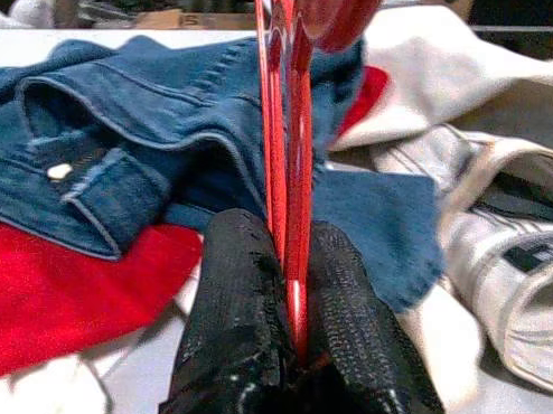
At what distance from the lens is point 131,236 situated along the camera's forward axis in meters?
0.212

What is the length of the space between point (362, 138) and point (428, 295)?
0.158 meters

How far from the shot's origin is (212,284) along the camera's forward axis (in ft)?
0.224

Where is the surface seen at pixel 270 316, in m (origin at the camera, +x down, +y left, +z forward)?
(0.015, 0.001, 0.063)

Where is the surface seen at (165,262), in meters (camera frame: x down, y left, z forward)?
(0.026, 0.053, 0.211)

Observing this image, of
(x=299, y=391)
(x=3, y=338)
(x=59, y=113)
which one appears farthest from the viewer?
(x=59, y=113)

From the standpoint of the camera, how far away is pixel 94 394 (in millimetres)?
175

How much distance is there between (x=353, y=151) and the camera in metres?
0.369

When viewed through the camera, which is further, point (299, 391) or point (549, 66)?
point (549, 66)

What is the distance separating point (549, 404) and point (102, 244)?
21.0 cm

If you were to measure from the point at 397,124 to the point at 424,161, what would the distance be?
48mm

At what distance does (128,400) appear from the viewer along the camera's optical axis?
0.185 meters

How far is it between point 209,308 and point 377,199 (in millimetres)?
167

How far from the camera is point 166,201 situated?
0.731 ft

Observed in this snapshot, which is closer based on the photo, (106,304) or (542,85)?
(106,304)

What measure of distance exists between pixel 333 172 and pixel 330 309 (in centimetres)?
17.7

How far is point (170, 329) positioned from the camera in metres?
0.214

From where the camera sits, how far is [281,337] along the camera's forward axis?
0.202 ft

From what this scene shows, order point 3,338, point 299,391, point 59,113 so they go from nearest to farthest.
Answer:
1. point 299,391
2. point 3,338
3. point 59,113

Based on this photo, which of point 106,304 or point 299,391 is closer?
point 299,391

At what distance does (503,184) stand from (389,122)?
0.299 ft

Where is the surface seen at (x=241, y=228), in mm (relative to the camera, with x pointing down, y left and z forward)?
(4, 7, 83)

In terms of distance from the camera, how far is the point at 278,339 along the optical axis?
0.199 feet
